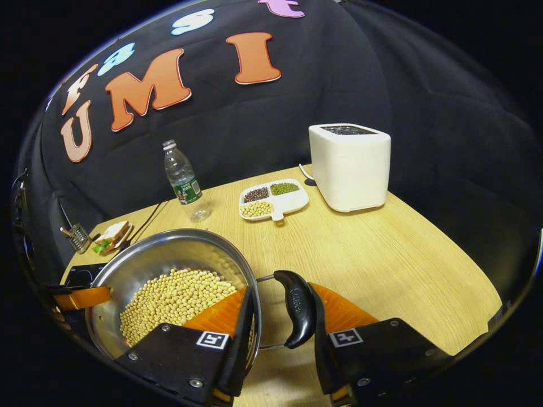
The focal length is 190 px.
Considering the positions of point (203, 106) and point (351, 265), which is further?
point (203, 106)

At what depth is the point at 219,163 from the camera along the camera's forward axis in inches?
24.23

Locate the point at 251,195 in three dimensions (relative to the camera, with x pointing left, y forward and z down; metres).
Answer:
(0.048, 0.440, -0.023)

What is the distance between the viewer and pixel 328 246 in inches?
10.18

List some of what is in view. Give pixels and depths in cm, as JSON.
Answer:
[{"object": "pot", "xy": [156, 254], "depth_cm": 20.4}]

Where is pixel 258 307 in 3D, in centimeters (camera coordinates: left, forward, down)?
(0.9, 10.2, 7.8)

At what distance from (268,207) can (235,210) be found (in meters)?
0.095

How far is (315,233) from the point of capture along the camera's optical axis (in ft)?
0.960

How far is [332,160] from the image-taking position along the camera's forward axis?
0.268 metres

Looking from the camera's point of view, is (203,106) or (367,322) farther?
(203,106)

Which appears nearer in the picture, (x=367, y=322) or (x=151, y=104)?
(x=367, y=322)

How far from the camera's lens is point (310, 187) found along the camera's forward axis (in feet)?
1.399

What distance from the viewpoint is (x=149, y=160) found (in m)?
0.548

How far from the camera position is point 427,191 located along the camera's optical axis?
547 mm

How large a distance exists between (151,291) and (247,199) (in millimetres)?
310

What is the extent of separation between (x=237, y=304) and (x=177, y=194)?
341mm

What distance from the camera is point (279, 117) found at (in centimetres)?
55.7

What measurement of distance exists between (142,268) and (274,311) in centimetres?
19.4
